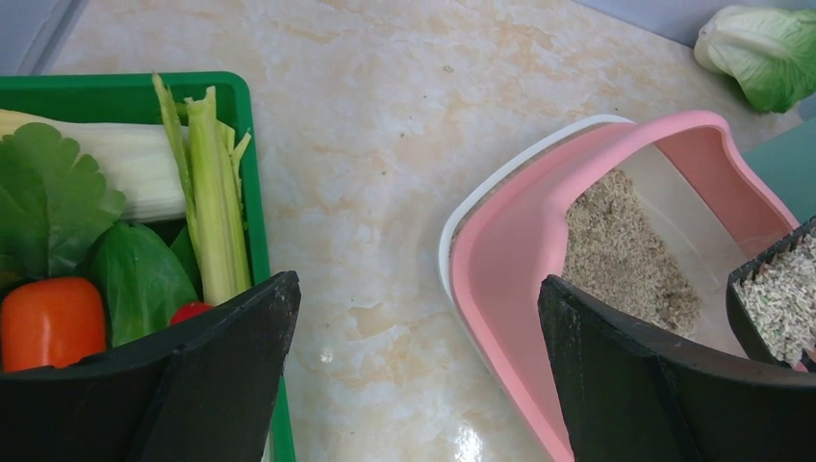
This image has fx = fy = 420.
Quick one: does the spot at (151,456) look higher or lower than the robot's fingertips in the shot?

Lower

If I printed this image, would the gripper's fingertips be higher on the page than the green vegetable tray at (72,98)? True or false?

False

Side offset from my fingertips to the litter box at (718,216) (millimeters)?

right: 290

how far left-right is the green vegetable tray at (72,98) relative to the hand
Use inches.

left: 10.1

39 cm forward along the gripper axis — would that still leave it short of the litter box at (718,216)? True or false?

False

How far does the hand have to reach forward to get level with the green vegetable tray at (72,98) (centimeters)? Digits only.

19.2

